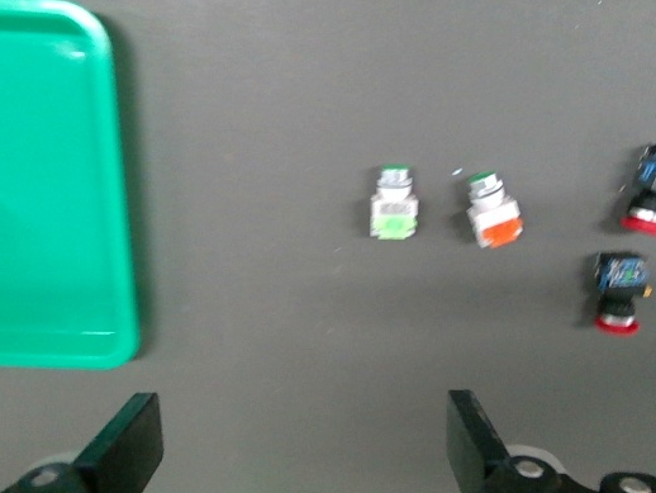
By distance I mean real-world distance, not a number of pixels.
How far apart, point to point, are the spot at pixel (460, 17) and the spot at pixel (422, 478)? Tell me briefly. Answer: approx 48.0 cm
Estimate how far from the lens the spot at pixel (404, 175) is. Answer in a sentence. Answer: It's 42.9 cm away.
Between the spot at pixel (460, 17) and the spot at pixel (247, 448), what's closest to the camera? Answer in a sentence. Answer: The nearer one is the spot at pixel (460, 17).
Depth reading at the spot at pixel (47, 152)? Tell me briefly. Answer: 44.3 cm.
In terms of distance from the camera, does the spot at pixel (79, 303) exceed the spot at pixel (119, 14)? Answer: Yep
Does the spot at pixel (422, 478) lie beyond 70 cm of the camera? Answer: Nope
